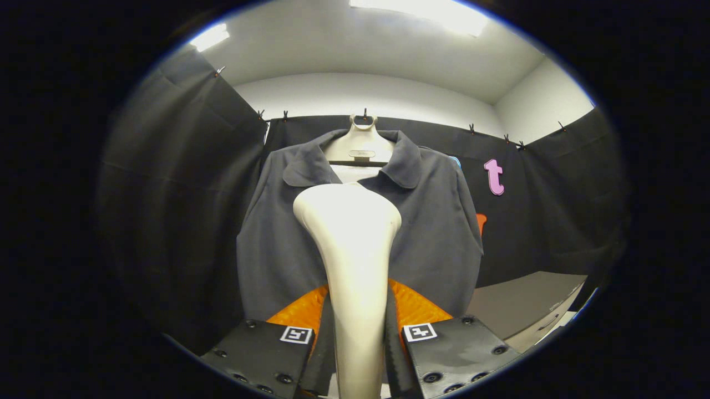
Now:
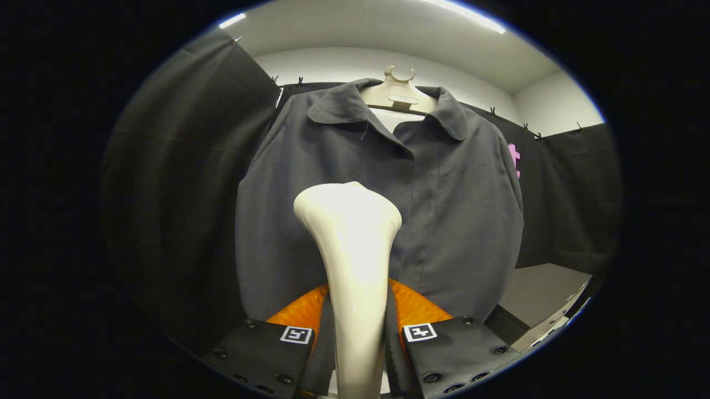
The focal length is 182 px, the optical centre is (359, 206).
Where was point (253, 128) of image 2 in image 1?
[244, 166]
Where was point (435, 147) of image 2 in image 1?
[389, 198]
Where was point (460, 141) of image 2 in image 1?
[412, 189]
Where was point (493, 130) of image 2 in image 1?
[452, 166]
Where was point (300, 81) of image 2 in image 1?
[286, 115]
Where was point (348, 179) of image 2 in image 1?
hidden
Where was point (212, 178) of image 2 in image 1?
[210, 216]
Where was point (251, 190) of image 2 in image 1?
[247, 243]
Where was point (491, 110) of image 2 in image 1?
[470, 126]
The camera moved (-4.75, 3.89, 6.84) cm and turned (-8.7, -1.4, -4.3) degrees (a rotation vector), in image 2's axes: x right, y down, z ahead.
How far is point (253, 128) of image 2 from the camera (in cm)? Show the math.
Same point in image 1: (244, 166)
Lens distortion: too large to triangulate
Estimated depth ≈ 78.7 cm
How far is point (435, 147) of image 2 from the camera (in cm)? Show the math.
Same point in image 1: (389, 198)
Lens distortion: too large to triangulate
Estimated depth ≈ 23.0 cm
